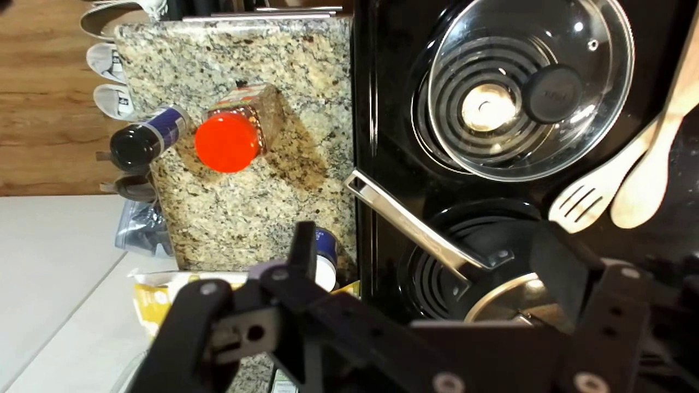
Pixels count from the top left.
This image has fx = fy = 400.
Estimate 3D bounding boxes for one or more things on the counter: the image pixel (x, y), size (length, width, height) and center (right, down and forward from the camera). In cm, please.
1. red lid spice jar: [242, 127]; [6.1, 5.9, 14.9]; [-11.2, -8.6, 44.0] cm
2. black cap bottle: [134, 147]; [5.3, 4.5, 11.4]; [-22.5, -7.3, 46.9] cm

